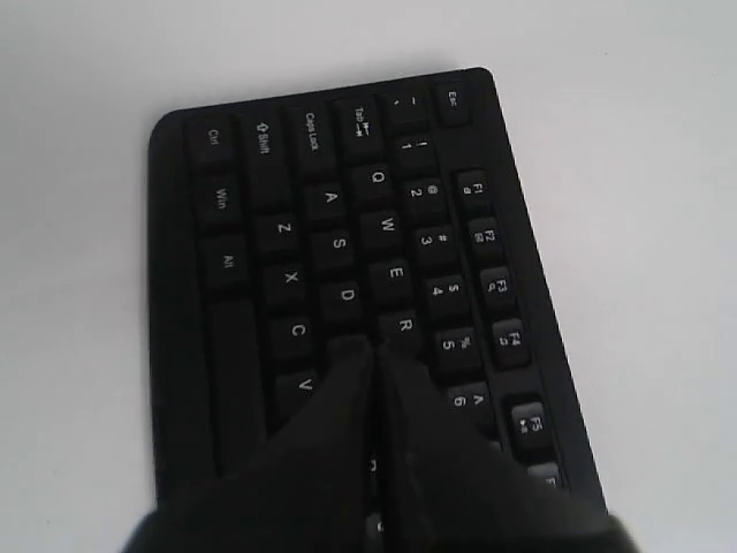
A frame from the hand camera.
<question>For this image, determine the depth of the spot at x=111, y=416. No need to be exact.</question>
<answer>In camera coordinates, the spot at x=111, y=416 has a depth of 0.21 m.</answer>
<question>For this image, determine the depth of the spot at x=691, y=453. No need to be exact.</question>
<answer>In camera coordinates, the spot at x=691, y=453 has a depth of 0.21 m.</answer>
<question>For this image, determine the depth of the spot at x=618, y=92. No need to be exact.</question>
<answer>In camera coordinates, the spot at x=618, y=92 has a depth of 0.25 m.</answer>
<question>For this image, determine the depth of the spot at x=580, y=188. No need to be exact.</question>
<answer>In camera coordinates, the spot at x=580, y=188 has a depth of 0.24 m.</answer>
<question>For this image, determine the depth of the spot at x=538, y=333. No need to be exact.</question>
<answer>In camera coordinates, the spot at x=538, y=333 has a depth of 0.20 m.</answer>
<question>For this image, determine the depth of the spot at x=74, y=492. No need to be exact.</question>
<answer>In camera coordinates, the spot at x=74, y=492 has a depth of 0.20 m.</answer>
